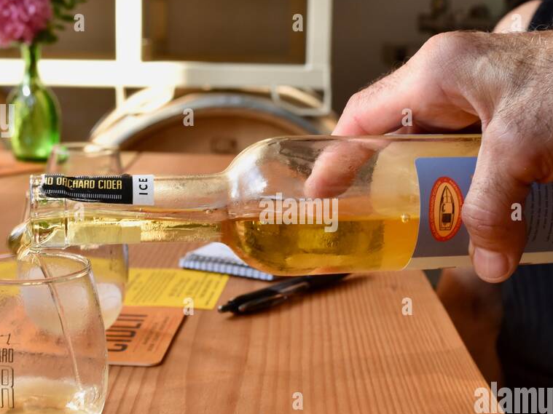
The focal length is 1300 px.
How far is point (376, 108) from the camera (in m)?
0.77
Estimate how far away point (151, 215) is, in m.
0.73
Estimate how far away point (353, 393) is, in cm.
74.1
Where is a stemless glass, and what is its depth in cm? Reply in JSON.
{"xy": [28, 357], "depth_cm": 64.0}
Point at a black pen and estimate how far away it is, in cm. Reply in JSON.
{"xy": [279, 292], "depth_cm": 88.3}
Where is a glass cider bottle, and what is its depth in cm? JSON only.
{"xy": [342, 206], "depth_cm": 73.5}
